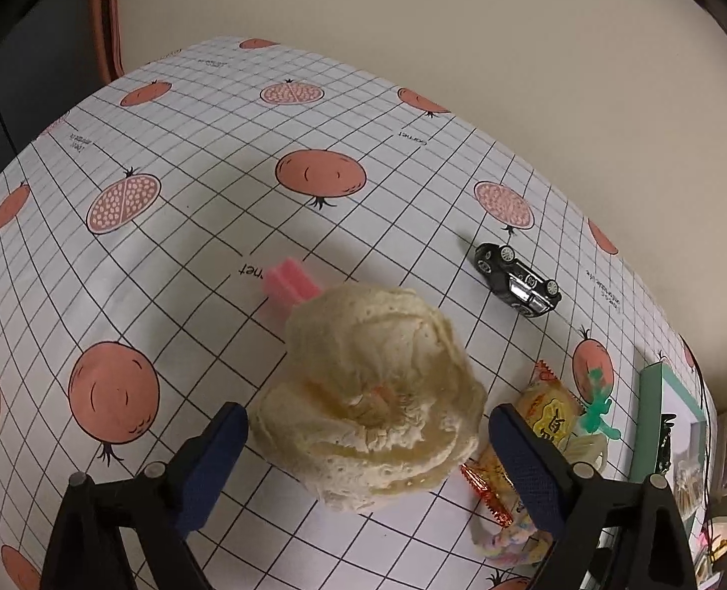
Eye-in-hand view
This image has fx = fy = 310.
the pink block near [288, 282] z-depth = 166 mm.
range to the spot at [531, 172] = 319 mm.
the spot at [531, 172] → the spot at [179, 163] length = 378 mm.
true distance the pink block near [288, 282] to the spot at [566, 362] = 220 mm.
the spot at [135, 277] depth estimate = 159 mm.
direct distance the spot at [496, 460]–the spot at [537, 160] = 351 mm.
